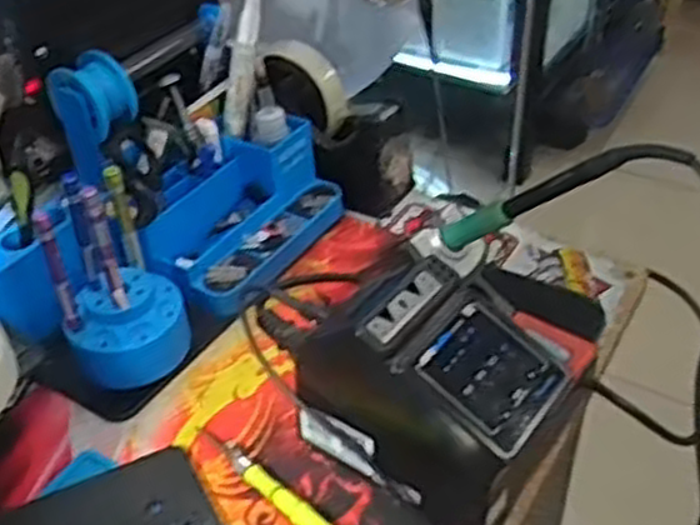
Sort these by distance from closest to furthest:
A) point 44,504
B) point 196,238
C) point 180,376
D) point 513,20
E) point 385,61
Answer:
point 44,504
point 180,376
point 196,238
point 385,61
point 513,20

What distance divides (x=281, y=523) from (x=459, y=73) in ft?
4.956

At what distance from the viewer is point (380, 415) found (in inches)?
19.67

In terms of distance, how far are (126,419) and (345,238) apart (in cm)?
21.8

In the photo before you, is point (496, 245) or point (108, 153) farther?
point (496, 245)

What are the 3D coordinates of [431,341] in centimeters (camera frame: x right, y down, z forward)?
(4.1, 4.0, 46.0)

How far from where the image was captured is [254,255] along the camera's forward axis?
25.11 inches

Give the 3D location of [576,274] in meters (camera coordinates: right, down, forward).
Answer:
(0.160, 0.008, 0.653)

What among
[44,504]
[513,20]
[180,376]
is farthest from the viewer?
[513,20]

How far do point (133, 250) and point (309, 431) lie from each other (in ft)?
0.533

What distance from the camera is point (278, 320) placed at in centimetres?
53.8

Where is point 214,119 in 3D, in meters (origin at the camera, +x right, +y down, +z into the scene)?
(-0.103, -0.108, 0.680)

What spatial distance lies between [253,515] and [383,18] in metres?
0.424

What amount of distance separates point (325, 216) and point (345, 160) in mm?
108

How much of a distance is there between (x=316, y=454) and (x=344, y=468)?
0.76 inches

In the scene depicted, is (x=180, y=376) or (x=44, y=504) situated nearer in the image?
(x=44, y=504)

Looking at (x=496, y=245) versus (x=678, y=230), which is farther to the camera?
(x=678, y=230)

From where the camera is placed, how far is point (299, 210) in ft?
2.230

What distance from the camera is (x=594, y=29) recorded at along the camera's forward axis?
1740 mm

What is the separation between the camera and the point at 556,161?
6.551 feet

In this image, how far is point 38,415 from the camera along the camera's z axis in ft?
1.835

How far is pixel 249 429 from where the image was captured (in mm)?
550

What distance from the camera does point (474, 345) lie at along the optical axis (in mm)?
468
